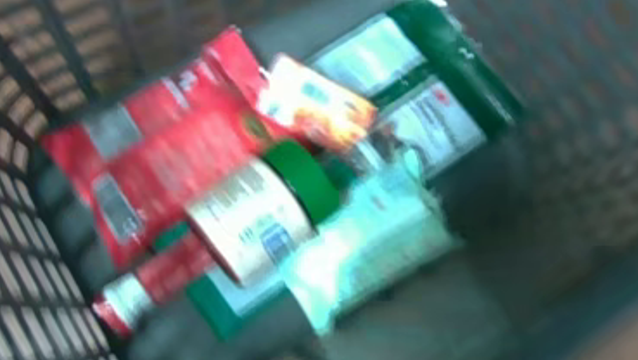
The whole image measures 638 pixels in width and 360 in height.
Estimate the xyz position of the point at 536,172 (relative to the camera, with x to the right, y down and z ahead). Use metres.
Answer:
(0.174, -0.006, 0.451)

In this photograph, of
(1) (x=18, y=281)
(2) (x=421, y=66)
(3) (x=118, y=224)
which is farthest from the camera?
(2) (x=421, y=66)

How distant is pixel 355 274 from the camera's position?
1.289 ft

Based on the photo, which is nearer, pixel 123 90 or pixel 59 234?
pixel 59 234

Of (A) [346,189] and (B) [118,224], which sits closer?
(B) [118,224]

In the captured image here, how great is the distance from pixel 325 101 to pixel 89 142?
164 mm

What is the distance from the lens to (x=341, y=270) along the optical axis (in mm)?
392

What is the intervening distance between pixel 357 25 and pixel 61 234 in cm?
28.1

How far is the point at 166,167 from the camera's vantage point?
384 millimetres

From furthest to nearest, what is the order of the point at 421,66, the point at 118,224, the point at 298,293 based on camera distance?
1. the point at 421,66
2. the point at 298,293
3. the point at 118,224

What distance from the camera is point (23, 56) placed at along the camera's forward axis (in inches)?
13.29

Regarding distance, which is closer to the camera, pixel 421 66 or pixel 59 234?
pixel 59 234

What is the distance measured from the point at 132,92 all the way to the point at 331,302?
208 mm

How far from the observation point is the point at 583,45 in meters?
0.389

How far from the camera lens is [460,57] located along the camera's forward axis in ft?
1.543

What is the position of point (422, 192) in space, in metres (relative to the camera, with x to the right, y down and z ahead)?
(0.077, 0.010, 0.422)

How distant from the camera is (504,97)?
46.4cm

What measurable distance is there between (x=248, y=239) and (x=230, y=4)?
7.05 inches

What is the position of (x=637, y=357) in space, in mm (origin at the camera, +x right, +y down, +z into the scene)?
(275, 153, 472)

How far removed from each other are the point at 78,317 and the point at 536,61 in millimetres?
367

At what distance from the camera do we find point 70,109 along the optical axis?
1.325ft

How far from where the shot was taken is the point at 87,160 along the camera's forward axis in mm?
383

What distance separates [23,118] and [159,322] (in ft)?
0.542
